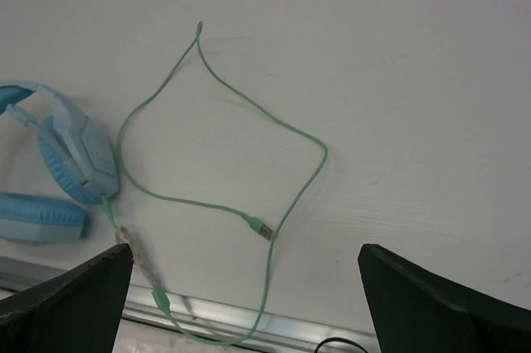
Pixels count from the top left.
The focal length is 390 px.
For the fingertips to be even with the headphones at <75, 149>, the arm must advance 23.3 cm.
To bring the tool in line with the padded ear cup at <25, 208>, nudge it left.
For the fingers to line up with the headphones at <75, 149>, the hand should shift 18.7 cm left.
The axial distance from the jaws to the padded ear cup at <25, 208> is 18.0 cm.
